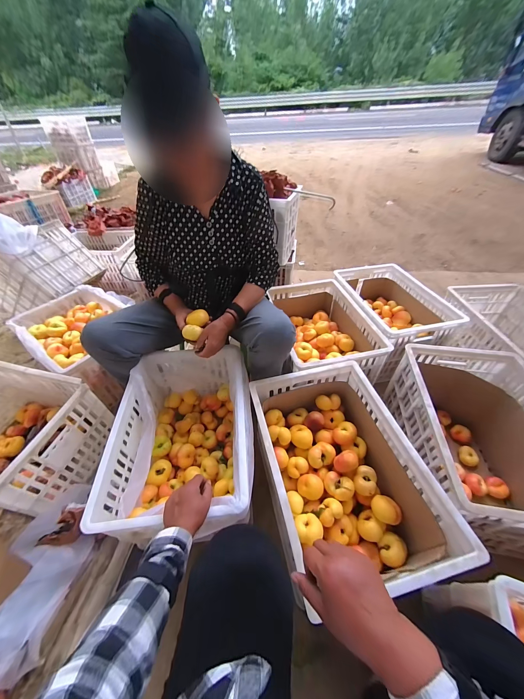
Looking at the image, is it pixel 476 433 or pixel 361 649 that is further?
pixel 476 433

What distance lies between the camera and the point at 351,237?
218.4 cm

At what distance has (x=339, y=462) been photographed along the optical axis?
0.687 metres

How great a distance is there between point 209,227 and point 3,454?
3.416ft

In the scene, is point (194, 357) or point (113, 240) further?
point (113, 240)

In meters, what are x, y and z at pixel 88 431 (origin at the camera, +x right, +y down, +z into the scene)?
(-0.561, 0.265, 0.797)

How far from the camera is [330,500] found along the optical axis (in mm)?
658

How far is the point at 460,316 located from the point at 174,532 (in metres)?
1.120

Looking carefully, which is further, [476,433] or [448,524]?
[476,433]

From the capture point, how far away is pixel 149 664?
0.313 m

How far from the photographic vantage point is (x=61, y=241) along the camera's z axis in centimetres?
118.9

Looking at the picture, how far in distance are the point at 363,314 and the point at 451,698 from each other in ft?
2.987

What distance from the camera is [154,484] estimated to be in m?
0.736

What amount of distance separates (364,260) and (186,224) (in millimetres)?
1522

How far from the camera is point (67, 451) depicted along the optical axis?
28.82 inches

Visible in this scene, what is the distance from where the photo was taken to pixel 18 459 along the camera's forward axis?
60.3 centimetres

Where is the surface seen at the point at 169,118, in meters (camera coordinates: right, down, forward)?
(-0.200, -0.497, 0.532)

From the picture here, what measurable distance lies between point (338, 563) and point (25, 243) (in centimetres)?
148.9

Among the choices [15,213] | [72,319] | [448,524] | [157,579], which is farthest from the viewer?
[15,213]

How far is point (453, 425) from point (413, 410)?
0.893ft

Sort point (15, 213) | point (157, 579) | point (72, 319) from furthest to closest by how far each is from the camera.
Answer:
point (15, 213)
point (72, 319)
point (157, 579)

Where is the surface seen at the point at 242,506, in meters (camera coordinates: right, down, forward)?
(-0.041, 0.333, 0.524)

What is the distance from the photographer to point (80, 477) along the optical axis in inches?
31.22
